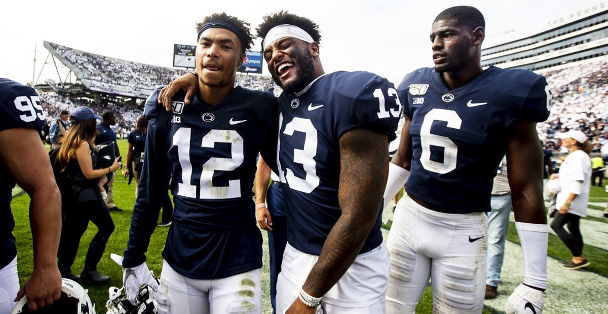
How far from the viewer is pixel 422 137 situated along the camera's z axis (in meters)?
2.07

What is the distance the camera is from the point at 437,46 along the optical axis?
2.13 meters

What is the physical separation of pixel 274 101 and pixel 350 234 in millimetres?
919

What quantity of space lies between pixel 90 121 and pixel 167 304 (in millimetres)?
2709

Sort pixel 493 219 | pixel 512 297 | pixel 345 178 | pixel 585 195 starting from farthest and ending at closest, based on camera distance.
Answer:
pixel 585 195 > pixel 493 219 > pixel 512 297 > pixel 345 178

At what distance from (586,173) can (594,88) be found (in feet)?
101

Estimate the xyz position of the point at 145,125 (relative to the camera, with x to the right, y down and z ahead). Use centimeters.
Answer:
(-274, -55, 593)

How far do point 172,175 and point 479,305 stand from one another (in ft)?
6.20

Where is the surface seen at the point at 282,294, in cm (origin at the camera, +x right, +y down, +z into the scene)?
(-10, 67, 167)

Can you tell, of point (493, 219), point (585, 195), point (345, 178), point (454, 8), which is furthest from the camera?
point (585, 195)

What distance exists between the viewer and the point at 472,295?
1.91 m

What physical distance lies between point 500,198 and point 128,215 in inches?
245

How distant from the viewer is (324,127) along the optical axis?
1.50 meters

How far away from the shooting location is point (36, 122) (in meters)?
1.50

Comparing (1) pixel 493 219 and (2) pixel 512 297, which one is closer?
(2) pixel 512 297

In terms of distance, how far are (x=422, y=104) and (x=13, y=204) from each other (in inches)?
338

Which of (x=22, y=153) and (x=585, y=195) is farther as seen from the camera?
(x=585, y=195)

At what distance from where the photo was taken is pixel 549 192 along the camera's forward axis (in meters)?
5.86

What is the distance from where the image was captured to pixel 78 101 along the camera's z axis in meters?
41.5

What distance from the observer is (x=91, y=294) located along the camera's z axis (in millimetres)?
3461

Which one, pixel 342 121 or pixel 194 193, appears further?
pixel 194 193

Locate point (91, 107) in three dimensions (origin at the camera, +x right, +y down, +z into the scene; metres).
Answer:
(-24.42, -5.70, 39.34)

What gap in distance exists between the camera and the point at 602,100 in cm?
2498
